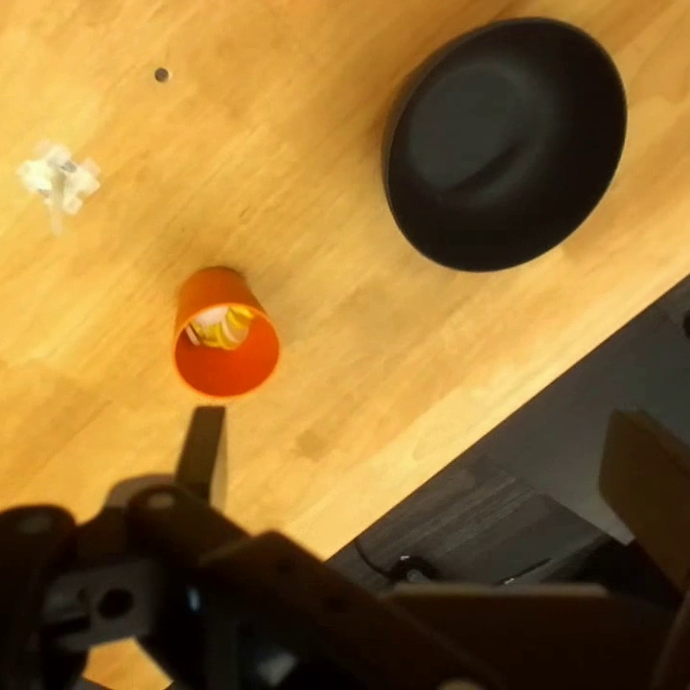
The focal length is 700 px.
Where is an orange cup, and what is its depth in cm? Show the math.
Pixel: (223, 372)
Opposite edges: (226, 268), (226, 397)
Span in pixels = 397 − 268 = 129 px
Real span ≈ 9.7 cm
Distance from the camera = focal length × real span ÷ span in pixels = 700 × 9.7 ÷ 129 = 52.6 cm
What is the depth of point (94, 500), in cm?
64.1
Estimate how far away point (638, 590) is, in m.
1.911
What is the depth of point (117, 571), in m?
0.112
